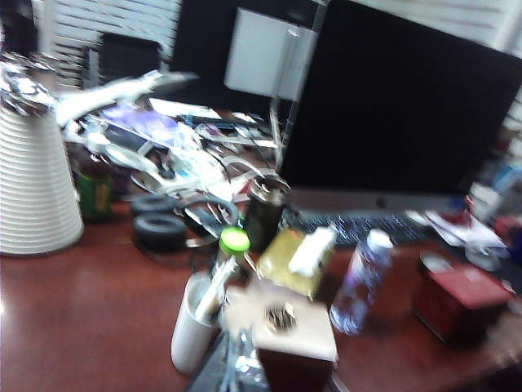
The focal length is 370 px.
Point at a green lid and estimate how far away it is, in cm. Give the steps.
Position in the image: (234, 242)
Endpoints: (219, 241), (249, 241)
Apparent size = 249 - 219 = 30 px
True size: about 5.5 cm
Distance = focal length * true size / apparent size = 370 * 5.5 / 30 = 67.8 cm
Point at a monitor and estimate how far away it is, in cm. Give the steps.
Position in the image: (406, 101)
Endpoints: (373, 207), (429, 27)
Apparent size = sqrt((429 - 373)^2 + (207 - 27)^2) = 189 px
True size: about 42.6 cm
Distance = focal length * true size / apparent size = 370 * 42.6 / 189 = 83.4 cm
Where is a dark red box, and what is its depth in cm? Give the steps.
Position in the image: (459, 301)
Endpoints: (428, 273), (487, 326)
Apparent size = sqrt((487 - 428)^2 + (326 - 273)^2) = 79 px
True size: about 15.3 cm
Distance = focal length * true size / apparent size = 370 * 15.3 / 79 = 71.7 cm
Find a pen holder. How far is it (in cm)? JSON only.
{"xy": [192, 335], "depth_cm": 48.0}
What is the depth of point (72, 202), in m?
0.678
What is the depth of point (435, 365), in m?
0.635
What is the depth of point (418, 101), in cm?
85.0
